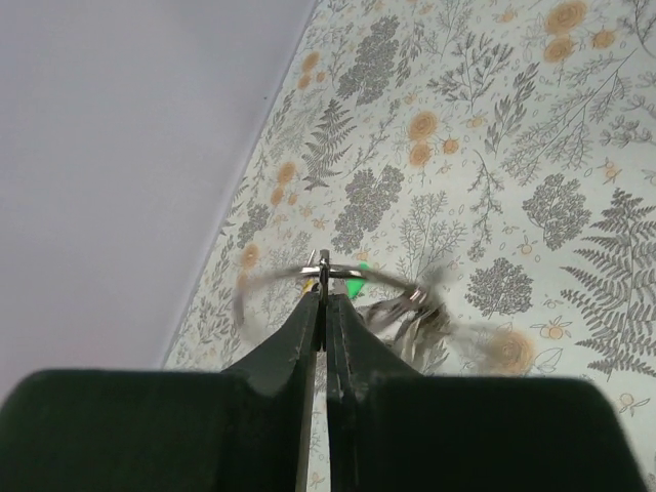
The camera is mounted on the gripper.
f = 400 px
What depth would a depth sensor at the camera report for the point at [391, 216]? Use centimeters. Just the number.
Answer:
48.6
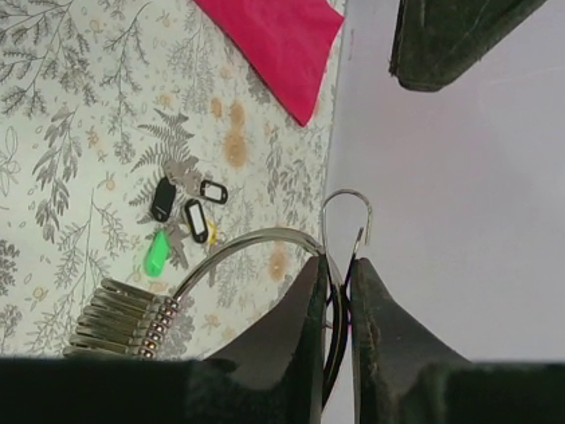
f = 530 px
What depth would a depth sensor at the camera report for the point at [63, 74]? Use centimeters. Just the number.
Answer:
43.2
